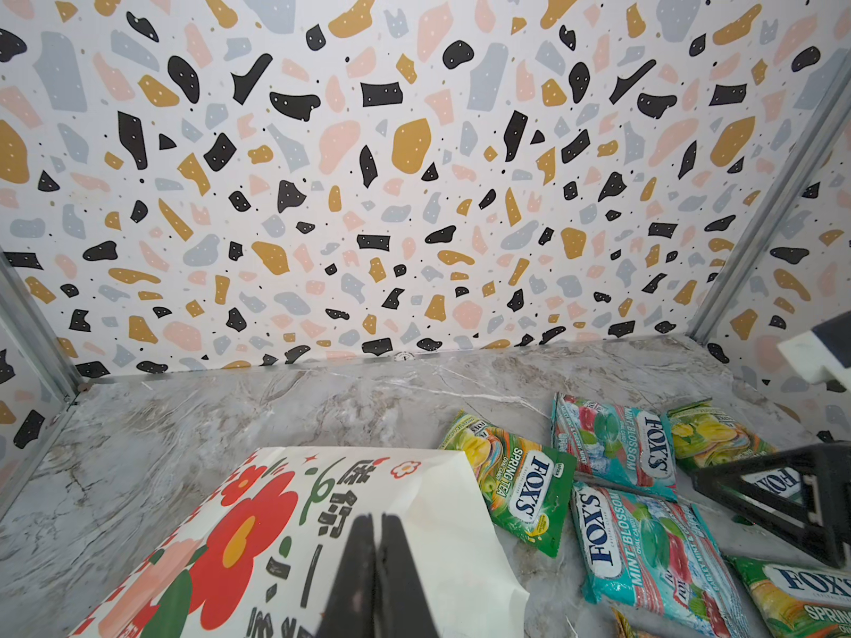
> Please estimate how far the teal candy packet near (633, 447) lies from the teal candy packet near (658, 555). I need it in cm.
12.6
